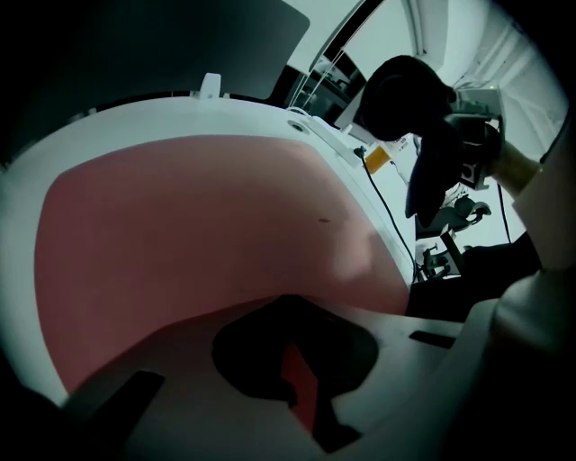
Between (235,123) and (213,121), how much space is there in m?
0.04

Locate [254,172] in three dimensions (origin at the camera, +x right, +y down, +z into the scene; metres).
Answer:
(-0.041, -0.071, 0.155)

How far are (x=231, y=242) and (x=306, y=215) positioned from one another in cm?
9.2

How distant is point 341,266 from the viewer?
152 millimetres

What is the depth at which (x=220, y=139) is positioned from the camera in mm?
155

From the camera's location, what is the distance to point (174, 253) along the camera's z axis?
82 millimetres

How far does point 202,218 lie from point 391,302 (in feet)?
0.91

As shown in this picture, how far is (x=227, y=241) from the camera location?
0.11 meters

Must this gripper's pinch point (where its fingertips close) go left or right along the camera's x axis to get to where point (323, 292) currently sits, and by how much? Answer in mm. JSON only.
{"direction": "right", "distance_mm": 27}

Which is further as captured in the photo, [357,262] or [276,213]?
[357,262]

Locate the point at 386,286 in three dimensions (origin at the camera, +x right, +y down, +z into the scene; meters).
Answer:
(0.156, 0.089, 0.179)

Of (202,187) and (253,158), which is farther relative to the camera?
(253,158)

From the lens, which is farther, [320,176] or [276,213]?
[320,176]

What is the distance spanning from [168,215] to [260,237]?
0.267 feet

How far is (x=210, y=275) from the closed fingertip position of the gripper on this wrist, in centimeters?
7.2

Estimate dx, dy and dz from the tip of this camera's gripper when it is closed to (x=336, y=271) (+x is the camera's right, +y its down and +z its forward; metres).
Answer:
(0.046, -0.007, 0.036)

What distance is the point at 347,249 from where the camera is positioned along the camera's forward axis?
0.17 metres

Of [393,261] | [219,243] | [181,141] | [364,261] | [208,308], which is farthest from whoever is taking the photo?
[393,261]

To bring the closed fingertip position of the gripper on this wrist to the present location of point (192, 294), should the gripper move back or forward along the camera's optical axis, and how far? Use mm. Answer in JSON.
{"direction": "back", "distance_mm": 33}

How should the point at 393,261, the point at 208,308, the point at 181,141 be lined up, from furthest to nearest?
the point at 393,261 > the point at 181,141 > the point at 208,308

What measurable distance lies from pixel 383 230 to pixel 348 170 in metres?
0.18

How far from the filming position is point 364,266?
17.4cm

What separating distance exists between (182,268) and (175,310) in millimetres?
29

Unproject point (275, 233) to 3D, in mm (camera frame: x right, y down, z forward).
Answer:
(-12, 3, 132)

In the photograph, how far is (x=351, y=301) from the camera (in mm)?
136

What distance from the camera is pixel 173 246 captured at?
8.4 centimetres

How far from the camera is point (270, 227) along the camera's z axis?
0.432ft
